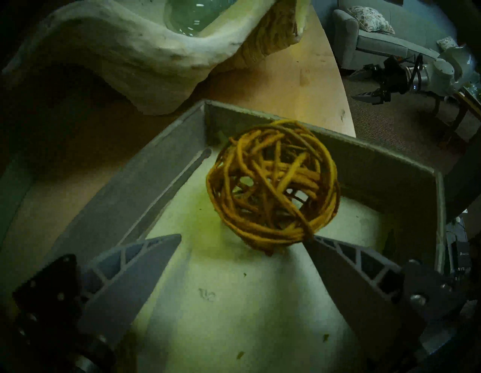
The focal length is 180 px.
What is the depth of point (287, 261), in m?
0.124
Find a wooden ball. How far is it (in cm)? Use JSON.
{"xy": [273, 187], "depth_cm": 8.5}
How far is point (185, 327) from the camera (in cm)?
10.6
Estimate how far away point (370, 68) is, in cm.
48.3
